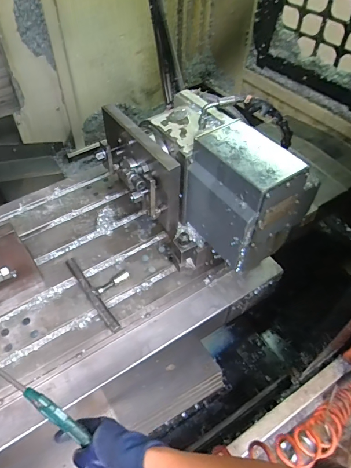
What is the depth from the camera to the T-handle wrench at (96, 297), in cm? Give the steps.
Opposite edges: (72, 257), (118, 331)
Real span parallel to the image plane ≈ 21.4 cm
Apparent span = √((118 − 72)² + (331 − 257)²) = 87 px
Focal length ≈ 350 px
Depth = focal length × real span ÷ apparent span = 350 × 21.4 ÷ 87 = 86.1 cm
